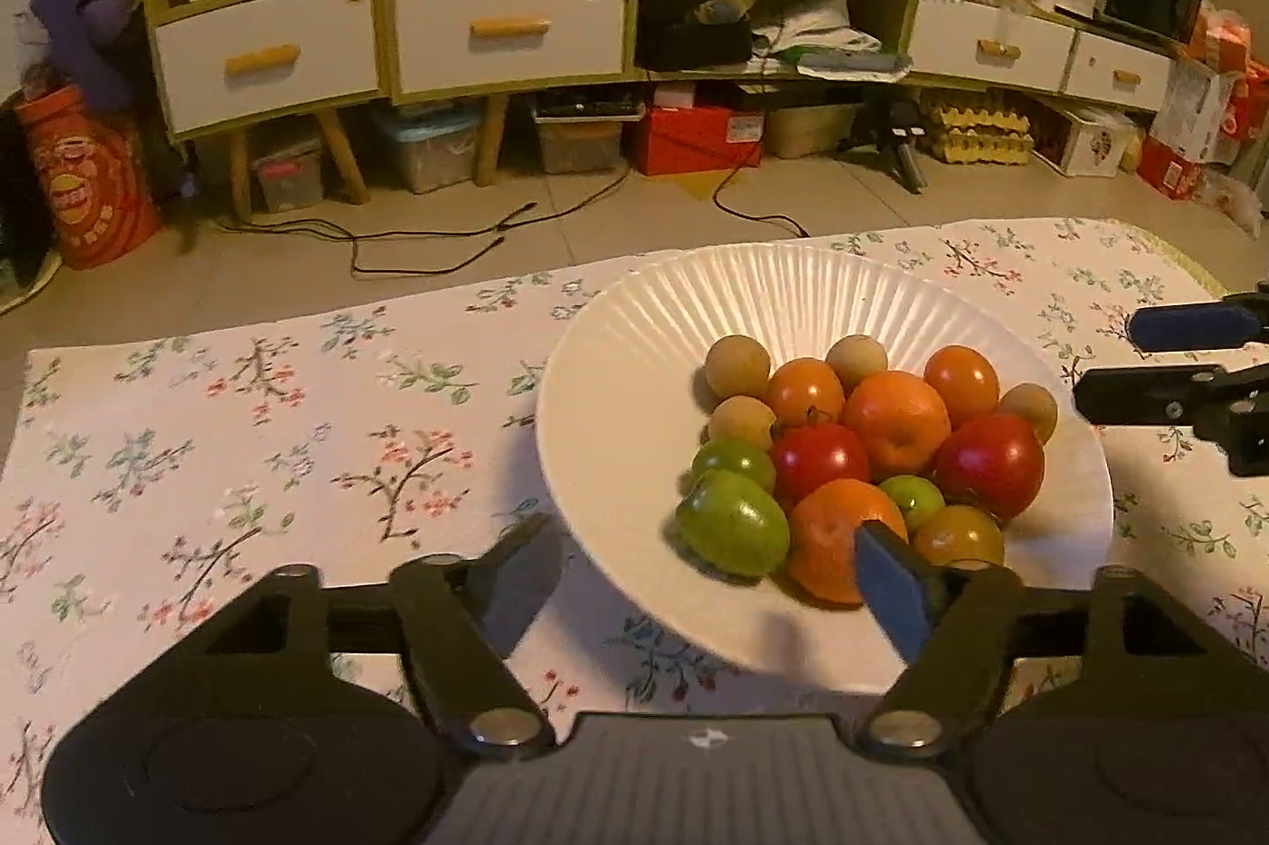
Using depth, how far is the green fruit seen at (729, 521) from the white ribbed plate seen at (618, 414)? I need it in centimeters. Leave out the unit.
6.6
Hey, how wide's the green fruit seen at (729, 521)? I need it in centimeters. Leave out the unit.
3.3
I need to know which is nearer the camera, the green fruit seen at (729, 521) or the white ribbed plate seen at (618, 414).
green fruit
